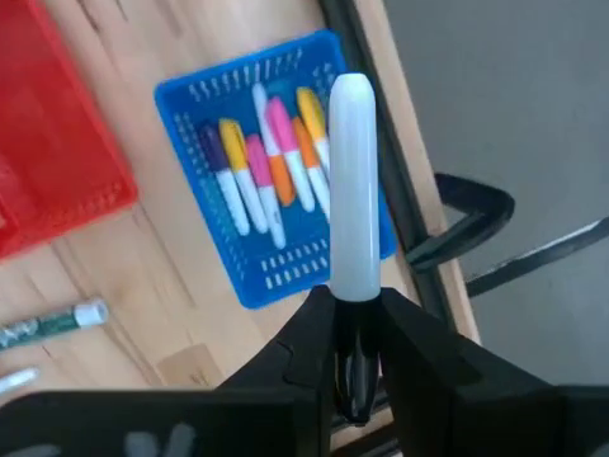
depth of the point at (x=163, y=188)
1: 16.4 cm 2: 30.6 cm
2
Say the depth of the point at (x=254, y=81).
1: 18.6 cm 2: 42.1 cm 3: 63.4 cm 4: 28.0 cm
4
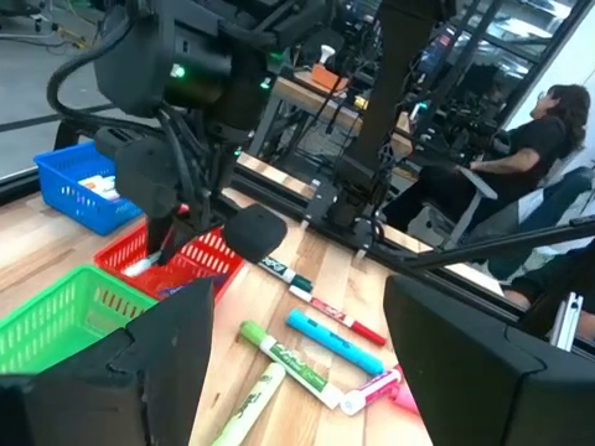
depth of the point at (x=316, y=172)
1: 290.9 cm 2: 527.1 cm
1
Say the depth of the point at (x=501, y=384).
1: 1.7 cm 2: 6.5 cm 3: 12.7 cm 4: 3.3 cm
2
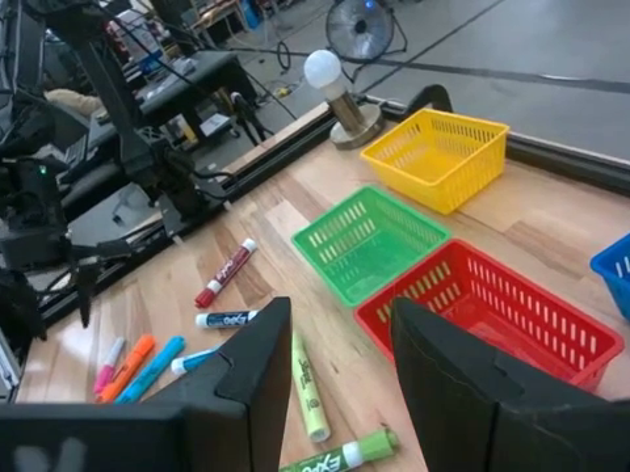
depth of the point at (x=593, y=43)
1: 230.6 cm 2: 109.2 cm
1
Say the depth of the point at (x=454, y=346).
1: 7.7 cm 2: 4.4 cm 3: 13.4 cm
1
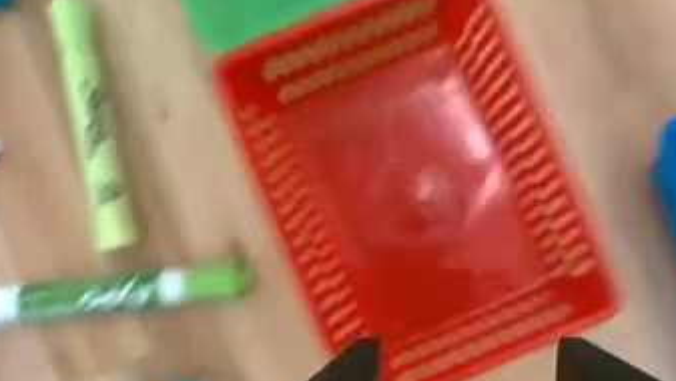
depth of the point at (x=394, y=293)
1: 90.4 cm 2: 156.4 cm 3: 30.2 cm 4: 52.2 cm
3
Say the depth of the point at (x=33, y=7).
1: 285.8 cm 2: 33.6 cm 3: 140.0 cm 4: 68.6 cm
2
